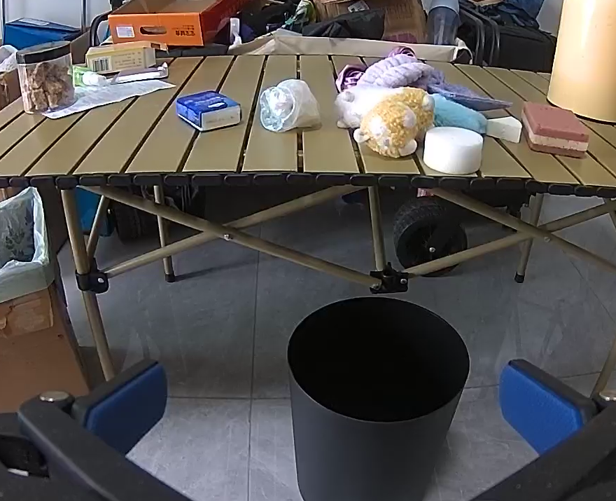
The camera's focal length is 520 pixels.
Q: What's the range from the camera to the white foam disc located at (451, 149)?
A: About 50.0 cm from the camera.
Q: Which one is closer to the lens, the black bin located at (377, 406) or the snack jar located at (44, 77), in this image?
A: Closer: the snack jar
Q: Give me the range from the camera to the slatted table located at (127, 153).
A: Maybe 54.0 cm.
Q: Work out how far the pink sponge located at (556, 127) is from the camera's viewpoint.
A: The depth is 56.1 cm.
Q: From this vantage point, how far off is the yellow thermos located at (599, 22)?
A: About 62.4 cm from the camera.
